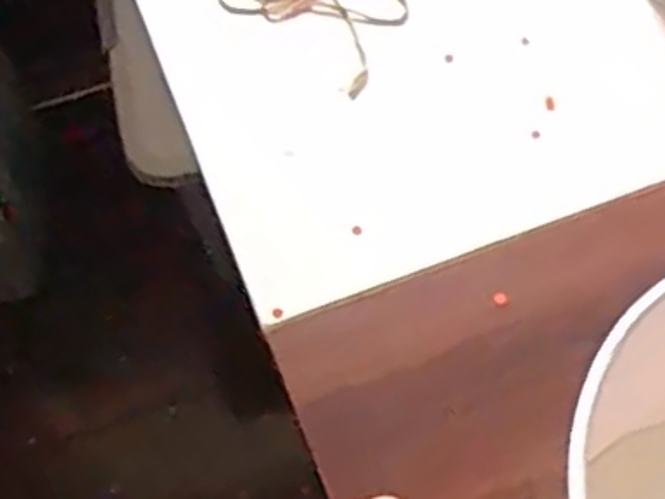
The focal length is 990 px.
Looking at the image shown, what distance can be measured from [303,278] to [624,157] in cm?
17.3

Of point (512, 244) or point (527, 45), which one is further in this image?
point (527, 45)

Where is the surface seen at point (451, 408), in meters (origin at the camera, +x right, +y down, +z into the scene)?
(0.051, 0.066, 0.431)

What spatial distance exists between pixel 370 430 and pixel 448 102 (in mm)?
174

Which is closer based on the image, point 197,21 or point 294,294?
point 294,294

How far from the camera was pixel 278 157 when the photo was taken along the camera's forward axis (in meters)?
0.489

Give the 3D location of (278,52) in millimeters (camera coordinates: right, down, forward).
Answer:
(-28, -105, 515)

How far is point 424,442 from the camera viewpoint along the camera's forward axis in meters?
0.426

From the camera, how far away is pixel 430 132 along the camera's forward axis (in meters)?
0.494

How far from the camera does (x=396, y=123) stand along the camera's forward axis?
0.497m

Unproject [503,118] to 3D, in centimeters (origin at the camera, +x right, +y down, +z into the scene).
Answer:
(8.6, -6.7, 49.7)

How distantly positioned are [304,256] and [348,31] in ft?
0.451

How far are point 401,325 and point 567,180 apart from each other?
0.111 meters

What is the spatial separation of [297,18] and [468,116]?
109 millimetres

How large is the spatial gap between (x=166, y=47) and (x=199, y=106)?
0.044 metres

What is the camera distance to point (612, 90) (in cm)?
51.3

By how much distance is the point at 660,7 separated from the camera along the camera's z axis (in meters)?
0.531

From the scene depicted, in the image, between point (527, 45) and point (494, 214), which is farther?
point (527, 45)

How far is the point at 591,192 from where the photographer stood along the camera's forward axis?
0.477m

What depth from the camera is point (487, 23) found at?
1.728ft

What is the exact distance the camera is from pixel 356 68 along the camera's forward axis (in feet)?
1.677
